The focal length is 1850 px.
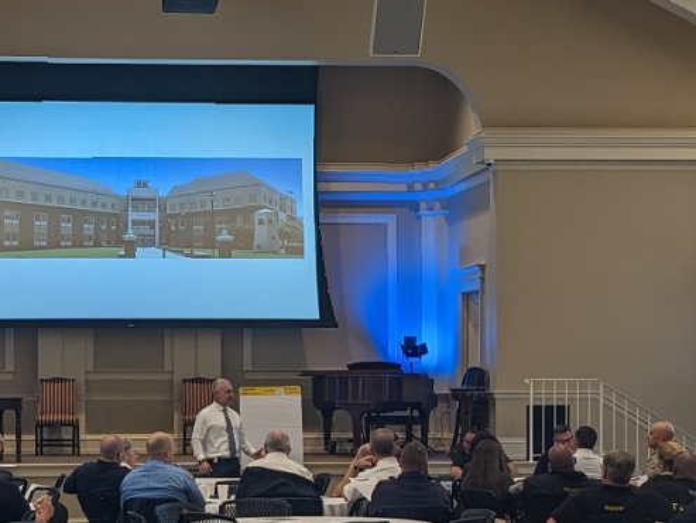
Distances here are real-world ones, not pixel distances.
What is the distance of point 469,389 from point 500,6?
10.8 feet

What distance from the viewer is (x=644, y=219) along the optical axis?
15835mm

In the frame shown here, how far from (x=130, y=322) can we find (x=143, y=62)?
9.39 feet

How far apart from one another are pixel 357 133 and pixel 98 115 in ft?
9.21

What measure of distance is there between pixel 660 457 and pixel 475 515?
1630 mm

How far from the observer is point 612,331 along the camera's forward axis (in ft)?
52.0

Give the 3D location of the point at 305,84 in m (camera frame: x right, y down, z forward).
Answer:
(-0.41, -1.71, 17.88)

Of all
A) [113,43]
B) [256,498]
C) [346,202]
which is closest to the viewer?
[256,498]

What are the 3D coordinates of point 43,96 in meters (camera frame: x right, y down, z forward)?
(-2.88, -1.55, 17.58)

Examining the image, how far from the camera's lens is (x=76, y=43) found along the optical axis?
1552 cm

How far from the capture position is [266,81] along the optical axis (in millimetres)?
17814

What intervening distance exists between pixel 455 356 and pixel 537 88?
11.0ft

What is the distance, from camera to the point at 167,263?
58.1 feet

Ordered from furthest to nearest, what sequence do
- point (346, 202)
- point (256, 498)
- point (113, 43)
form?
1. point (346, 202)
2. point (113, 43)
3. point (256, 498)

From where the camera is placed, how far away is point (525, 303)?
15.8m

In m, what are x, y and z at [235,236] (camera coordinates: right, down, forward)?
(-1.08, -0.24, 17.81)

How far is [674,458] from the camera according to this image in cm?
973

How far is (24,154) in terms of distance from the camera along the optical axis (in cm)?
1756

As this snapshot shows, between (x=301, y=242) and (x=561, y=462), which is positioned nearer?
(x=561, y=462)

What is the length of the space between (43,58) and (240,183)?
111 inches

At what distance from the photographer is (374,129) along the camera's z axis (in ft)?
62.3

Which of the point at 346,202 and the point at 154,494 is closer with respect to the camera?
the point at 154,494

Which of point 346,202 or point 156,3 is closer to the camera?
point 156,3
